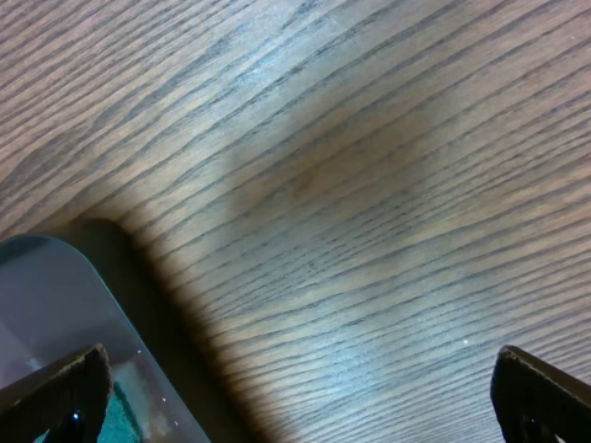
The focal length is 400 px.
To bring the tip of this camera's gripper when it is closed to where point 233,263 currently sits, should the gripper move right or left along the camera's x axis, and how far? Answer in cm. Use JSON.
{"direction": "left", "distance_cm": 3.2}

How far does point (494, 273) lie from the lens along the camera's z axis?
0.641ft

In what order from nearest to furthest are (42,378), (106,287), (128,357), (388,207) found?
(42,378)
(106,287)
(388,207)
(128,357)

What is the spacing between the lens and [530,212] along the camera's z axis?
18.5 cm

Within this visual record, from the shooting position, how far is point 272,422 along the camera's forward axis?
0.234 metres

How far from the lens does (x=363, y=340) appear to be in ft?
0.697

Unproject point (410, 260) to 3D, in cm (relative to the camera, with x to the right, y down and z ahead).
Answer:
(5.7, 1.9, 19.6)

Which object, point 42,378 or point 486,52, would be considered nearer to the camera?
point 42,378

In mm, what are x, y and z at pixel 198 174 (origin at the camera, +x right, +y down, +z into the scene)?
(-46, -23, 190)

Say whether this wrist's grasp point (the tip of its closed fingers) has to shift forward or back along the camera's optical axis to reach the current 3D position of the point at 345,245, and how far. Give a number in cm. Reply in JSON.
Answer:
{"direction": "forward", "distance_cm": 10.1}

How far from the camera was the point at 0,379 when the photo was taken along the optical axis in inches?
9.15

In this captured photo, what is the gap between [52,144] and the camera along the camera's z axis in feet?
0.624

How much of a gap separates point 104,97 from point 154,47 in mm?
33

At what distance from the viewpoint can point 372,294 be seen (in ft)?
0.668

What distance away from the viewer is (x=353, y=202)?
0.620ft

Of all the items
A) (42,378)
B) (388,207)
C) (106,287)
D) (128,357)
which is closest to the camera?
(42,378)

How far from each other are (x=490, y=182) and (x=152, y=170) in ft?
0.520

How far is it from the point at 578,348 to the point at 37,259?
11.21 inches

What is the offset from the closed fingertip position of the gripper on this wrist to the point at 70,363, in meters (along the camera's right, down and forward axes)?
(-0.046, -0.006, -0.014)

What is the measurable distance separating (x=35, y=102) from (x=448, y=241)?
8.09 inches

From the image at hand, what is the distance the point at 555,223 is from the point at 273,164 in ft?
0.444

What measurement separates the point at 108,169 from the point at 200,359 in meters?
0.112

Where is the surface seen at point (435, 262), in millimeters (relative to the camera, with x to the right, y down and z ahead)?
(69, 20, 196)

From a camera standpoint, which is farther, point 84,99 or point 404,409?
point 404,409

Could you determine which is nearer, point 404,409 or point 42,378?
point 42,378

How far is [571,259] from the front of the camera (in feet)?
0.624

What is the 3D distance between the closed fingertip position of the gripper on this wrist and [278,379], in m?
0.141
